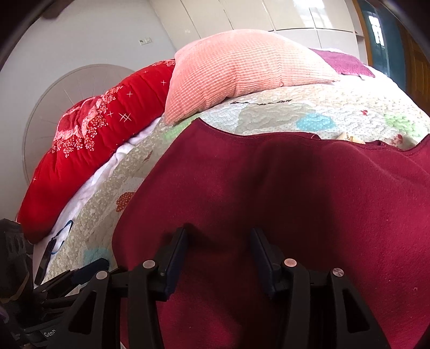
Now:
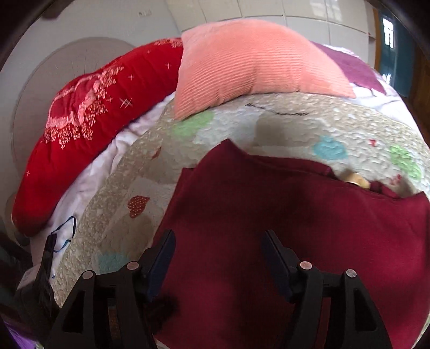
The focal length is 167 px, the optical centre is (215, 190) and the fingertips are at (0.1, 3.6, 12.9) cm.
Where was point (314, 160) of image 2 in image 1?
[298, 131]
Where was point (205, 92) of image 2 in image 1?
[191, 95]
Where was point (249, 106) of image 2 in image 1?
[234, 103]
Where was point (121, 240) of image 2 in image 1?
[105, 233]
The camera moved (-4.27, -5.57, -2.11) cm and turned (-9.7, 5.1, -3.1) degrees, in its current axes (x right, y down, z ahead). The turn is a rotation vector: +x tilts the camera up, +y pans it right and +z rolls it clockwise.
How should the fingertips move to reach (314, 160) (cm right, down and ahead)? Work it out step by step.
Same point in image 1: (298, 131)
Lens distortion: large, but it has little effect on this depth
With the camera's turn undone = (298, 131) rotated by (9.7, -5.1, 3.1) degrees = (289, 105)
Disparity in y = 105 - 160 = -55 px
Pixels from centre = 105 - 190 = -85 px
Depth = (focal length * move down - pixels from centre * move ahead) / disparity = (167 * (-5.57) - (-85) * (-2.11)) / (-55) = (-930.19 - 179.35) / (-55) = -1109.54 / (-55) = 20.2 cm
Right of the camera ≈ 14.0 cm
Down from the camera ≈ -4.3 cm
Offset = (right, down, depth) - fingertips = (14.0, -4.3, 20.2) - (0.1, 3.6, 12.9) = (13.9, -7.9, 7.3) cm
Between the fingers? no
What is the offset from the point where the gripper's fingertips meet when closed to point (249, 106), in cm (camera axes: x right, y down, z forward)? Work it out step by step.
Same point in image 1: (234, 103)
Lens distortion: large, but it has little effect on this depth
With the camera's turn undone = (234, 103) rotated by (9.7, -5.1, 3.1) degrees = (226, 65)
Disparity in y = 65 - 106 = -41 px
Pixels from centre = 65 - 190 = -125 px
Depth = (focal length * move down - pixels from centre * move ahead) / disparity = (167 * (-5.57) - (-125) * (-2.11)) / (-41) = (-930.19 - 263.75) / (-41) = -1193.94 / (-41) = 29.1 cm
Right of the camera ≈ 6.6 cm
Down from the camera ≈ -16.6 cm
Offset = (right, down, depth) - fingertips = (6.6, -16.6, 29.1) - (0.1, 3.6, 12.9) = (6.5, -20.2, 16.2) cm
Between the fingers? no
